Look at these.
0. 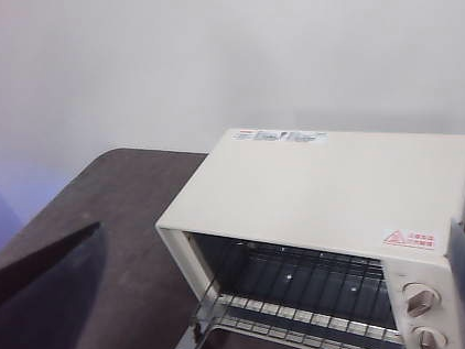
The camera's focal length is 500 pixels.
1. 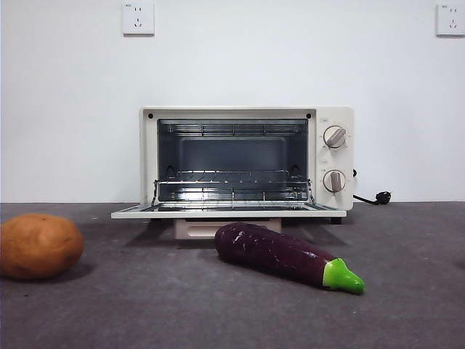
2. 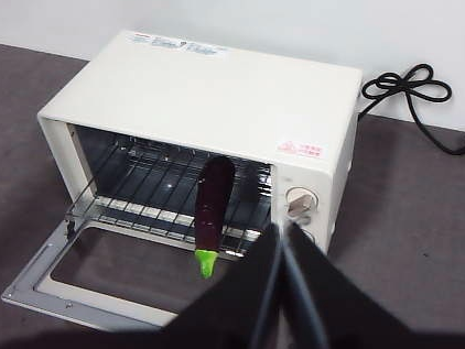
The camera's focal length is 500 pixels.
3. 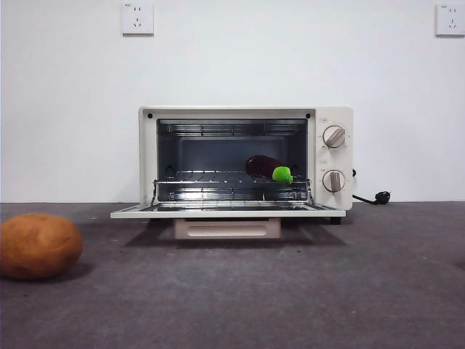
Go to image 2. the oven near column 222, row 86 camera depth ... 64.0 cm
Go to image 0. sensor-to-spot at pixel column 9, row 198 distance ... 173.5 cm
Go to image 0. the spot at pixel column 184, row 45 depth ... 94.4 cm
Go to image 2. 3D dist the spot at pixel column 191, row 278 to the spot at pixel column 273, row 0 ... 46.9 cm
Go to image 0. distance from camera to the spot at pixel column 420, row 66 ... 74.0 cm
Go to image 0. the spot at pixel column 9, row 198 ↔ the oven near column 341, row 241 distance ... 148.0 cm
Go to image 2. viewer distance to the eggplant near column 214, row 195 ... 62.4 cm
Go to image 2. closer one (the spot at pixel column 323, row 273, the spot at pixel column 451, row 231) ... the spot at pixel column 323, row 273
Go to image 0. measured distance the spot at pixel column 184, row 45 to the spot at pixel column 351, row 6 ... 34.6 cm
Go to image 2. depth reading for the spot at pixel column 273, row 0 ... 81.9 cm
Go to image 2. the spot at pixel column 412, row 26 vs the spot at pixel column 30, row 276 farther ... the spot at pixel column 412, row 26
